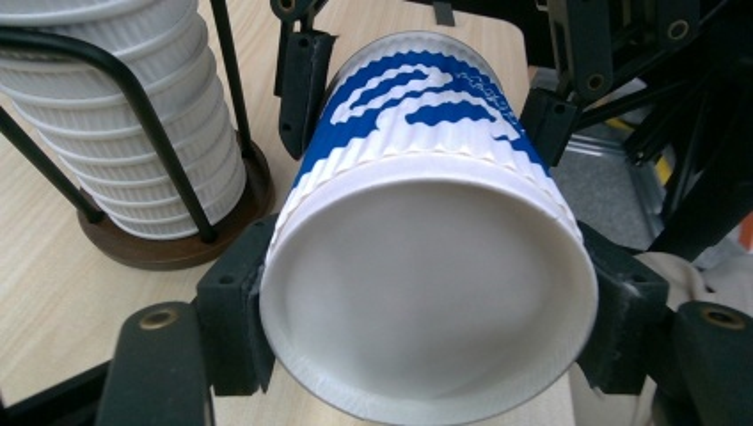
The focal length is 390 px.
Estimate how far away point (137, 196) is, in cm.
17.8
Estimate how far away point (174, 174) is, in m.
0.16
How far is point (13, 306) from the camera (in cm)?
19.0
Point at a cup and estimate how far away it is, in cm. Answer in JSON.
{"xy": [430, 279], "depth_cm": 6.7}
